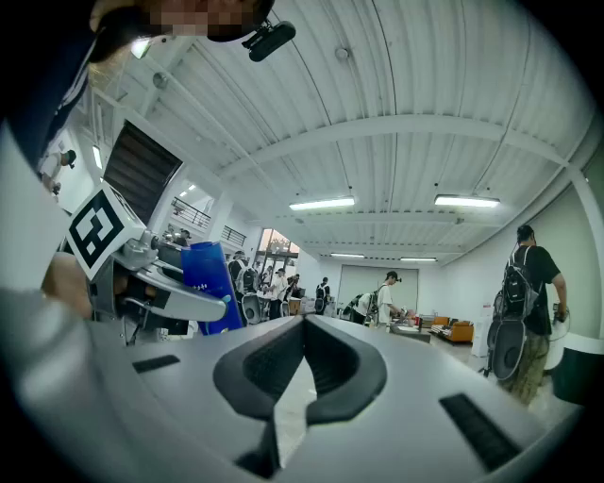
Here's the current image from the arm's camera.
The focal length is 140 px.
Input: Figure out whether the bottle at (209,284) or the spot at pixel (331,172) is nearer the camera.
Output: I'd say the bottle at (209,284).
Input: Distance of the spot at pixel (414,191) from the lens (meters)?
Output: Roughly 2.020 meters from the viewpoint.
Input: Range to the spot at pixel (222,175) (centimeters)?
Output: Looks like 239.9 centimeters.
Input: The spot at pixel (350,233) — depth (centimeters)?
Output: Close to 419.2 centimeters.
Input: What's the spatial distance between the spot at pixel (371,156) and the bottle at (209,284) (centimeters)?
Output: Best guess: 290.3 centimeters.
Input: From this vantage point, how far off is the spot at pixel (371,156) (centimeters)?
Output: About 169.3 centimeters from the camera.
